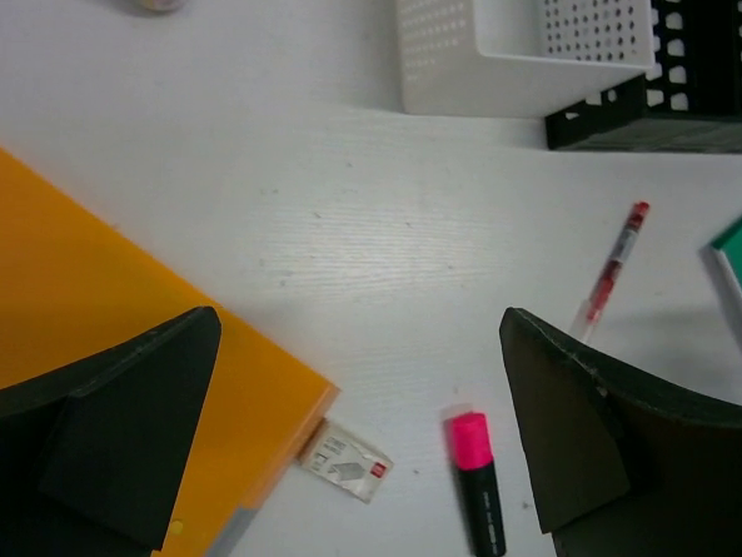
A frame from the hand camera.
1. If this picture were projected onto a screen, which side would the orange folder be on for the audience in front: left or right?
left
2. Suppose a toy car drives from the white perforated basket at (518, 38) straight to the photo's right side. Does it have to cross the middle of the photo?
no
